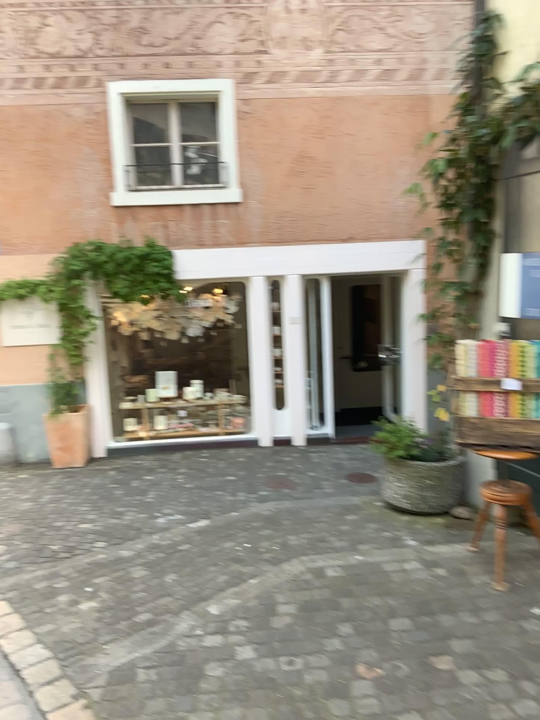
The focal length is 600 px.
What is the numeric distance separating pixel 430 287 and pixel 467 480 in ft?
5.17

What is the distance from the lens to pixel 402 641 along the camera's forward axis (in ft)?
8.59

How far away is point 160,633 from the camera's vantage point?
2834mm

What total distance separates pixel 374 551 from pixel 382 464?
114 cm

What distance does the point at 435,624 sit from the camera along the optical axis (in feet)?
8.93

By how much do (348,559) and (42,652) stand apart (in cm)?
167

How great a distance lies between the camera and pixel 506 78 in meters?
4.10

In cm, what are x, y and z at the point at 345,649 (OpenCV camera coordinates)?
(32, 125, 258)

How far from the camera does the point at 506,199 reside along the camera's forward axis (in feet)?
13.6

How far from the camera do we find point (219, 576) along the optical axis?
3449 millimetres

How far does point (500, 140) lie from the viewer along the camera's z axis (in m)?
4.12

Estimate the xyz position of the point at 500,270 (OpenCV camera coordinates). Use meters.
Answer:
(1.61, -0.62, 4.22)

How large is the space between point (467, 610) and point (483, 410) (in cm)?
95

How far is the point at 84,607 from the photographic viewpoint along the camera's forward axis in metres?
3.20

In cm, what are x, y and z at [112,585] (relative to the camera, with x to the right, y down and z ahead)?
(-92, 131, 347)

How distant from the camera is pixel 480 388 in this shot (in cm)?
305

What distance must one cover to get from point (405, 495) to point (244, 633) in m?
2.16
